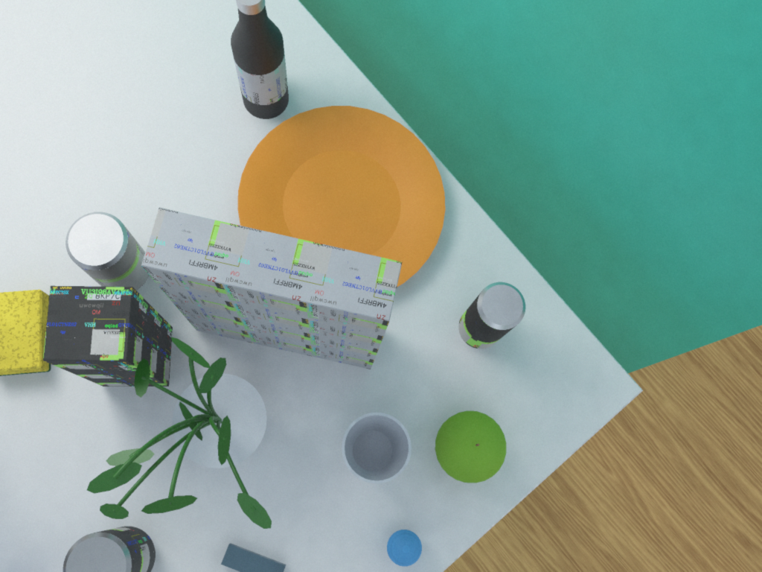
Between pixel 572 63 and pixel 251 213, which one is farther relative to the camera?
pixel 251 213

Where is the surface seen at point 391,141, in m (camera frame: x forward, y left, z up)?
(1.021, -0.013, 0.187)

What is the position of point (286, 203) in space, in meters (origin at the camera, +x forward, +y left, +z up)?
(1.001, 0.120, 0.104)

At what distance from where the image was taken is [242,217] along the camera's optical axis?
977 millimetres

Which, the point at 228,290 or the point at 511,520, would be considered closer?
the point at 228,290

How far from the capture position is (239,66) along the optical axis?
0.92 m

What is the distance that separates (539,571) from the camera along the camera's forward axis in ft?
5.05

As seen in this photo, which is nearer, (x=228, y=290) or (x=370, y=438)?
(x=228, y=290)

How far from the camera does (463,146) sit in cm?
120.4

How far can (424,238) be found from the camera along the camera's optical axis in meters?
0.99

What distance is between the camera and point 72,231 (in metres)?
0.85

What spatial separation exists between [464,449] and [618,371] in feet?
0.79

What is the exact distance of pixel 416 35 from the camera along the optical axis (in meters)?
1.09

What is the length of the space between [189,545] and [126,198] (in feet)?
1.40

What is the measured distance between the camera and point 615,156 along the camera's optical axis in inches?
34.98

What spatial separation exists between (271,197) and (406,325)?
23.3 cm

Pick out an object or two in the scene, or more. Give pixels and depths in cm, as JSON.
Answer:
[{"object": "can", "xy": [106, 251], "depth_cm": 85.0}, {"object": "ball", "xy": [404, 547], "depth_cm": 87.6}]

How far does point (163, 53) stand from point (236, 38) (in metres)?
0.21
